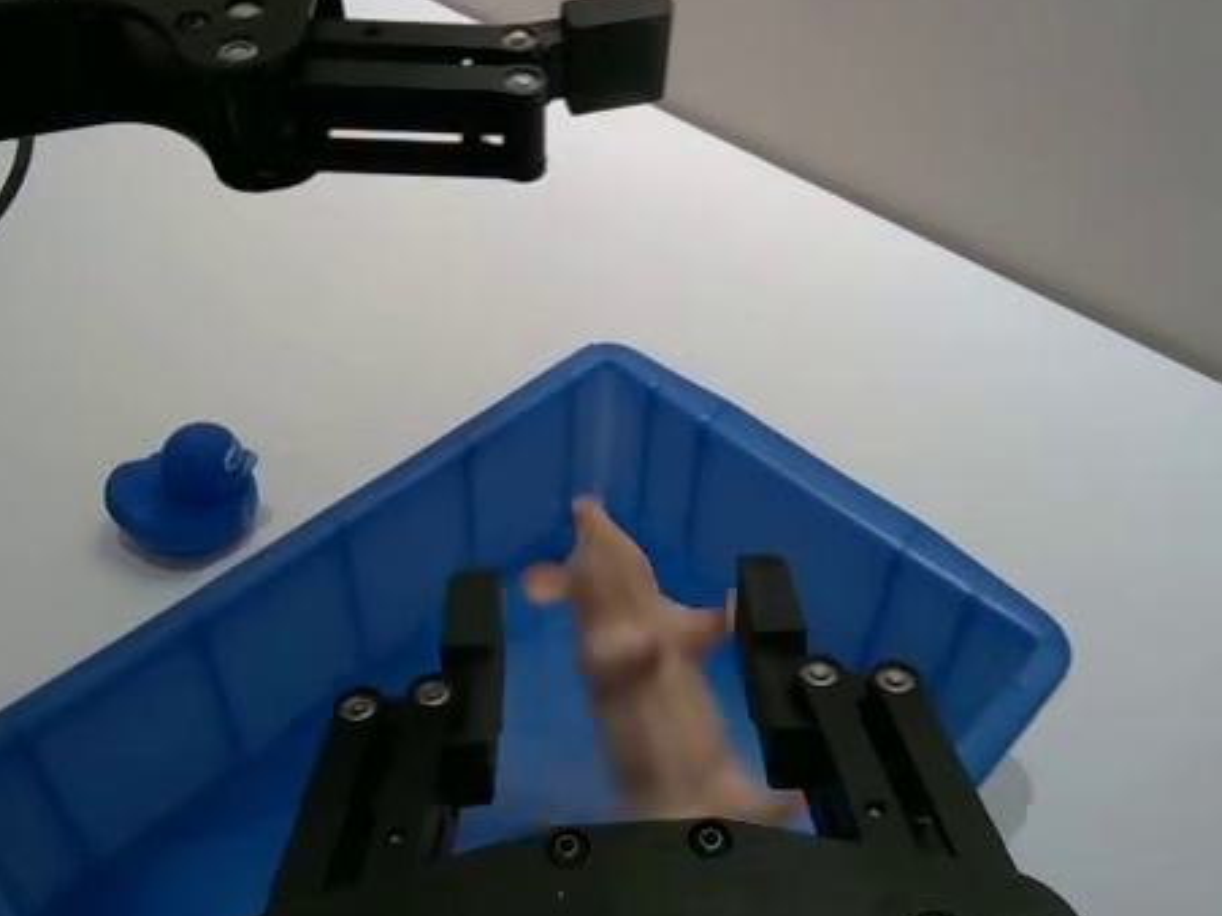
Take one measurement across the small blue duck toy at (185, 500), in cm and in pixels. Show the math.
Actual span ≈ 5.2 cm
Edges: (125, 538), (254, 459)
Span in the image = sqrt((254 - 125)^2 + (538 - 459)^2) = 151 px
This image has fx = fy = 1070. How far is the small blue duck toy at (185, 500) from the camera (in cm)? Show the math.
Depth = focal length * actual span / span in the image = 1070 * 5.2 / 151 = 36.8 cm
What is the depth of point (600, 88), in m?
0.181
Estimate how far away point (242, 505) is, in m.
0.383
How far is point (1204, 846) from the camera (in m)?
0.318
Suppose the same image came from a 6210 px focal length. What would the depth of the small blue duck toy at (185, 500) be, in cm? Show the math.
Depth = focal length * actual span / span in the image = 6210 * 5.2 / 151 = 213.9 cm
